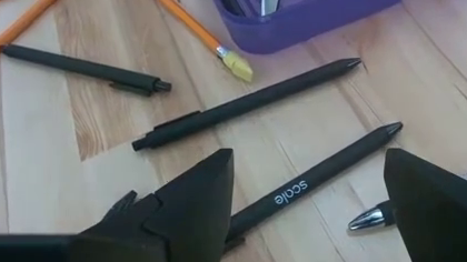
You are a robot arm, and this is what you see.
With respect to the fingers, the black pen near (199, 120) is located on the left.
The approach depth from the fingertips to the black pen near (199, 120) is about 98 millimeters.
